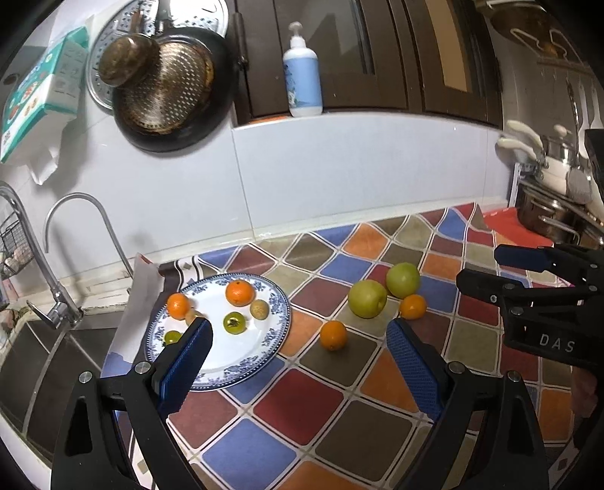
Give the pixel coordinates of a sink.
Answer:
(42,362)

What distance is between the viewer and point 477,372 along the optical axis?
6.98 inches

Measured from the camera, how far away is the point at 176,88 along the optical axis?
0.24 meters

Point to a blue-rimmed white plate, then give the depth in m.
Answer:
[278, 302], 0.318 m

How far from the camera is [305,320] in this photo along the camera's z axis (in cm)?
29.8

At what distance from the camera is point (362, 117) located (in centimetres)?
34.4

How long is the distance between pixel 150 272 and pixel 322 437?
0.38 m

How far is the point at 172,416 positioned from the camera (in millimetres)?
183

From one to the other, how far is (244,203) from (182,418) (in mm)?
346

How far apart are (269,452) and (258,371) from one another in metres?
0.10

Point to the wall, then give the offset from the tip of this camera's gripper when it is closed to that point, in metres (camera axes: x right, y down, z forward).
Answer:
(182,182), offset (-0.203, -0.164, 0.225)

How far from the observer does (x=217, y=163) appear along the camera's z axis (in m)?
0.35

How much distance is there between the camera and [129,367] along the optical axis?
0.24 metres

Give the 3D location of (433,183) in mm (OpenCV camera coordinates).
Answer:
(293, -159, 429)

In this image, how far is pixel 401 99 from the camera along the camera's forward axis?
0.39 metres

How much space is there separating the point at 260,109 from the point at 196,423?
49.3cm

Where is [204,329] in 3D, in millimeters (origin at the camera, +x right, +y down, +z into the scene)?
(-44, 34, 98)

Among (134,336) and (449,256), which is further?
(449,256)

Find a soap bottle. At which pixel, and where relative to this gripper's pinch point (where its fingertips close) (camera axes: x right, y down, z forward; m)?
[302,75], offset (0.006, -0.334, 0.169)

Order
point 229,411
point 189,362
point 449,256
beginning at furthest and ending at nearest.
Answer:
point 449,256 → point 229,411 → point 189,362

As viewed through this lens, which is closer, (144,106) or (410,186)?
(144,106)
